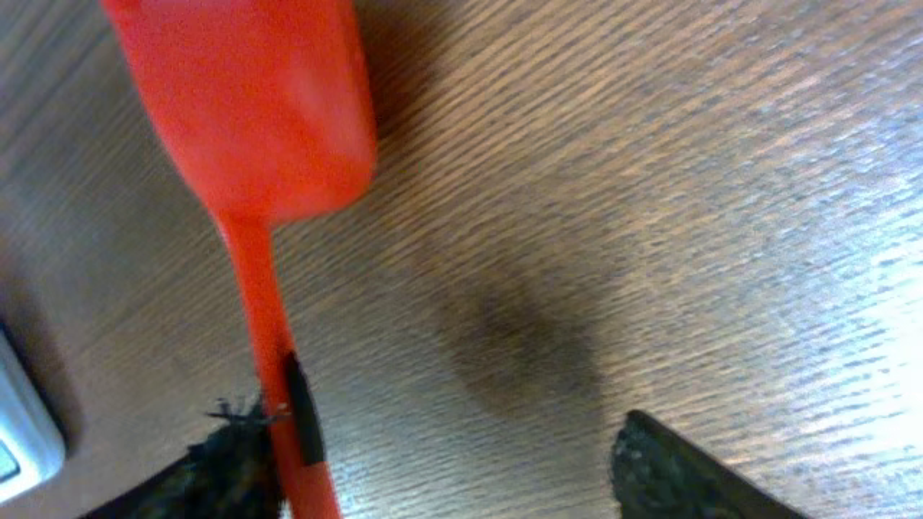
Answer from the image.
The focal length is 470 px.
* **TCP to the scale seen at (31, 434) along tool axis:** 59 mm.
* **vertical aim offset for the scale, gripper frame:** Down by 63 mm.
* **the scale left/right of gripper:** Left.
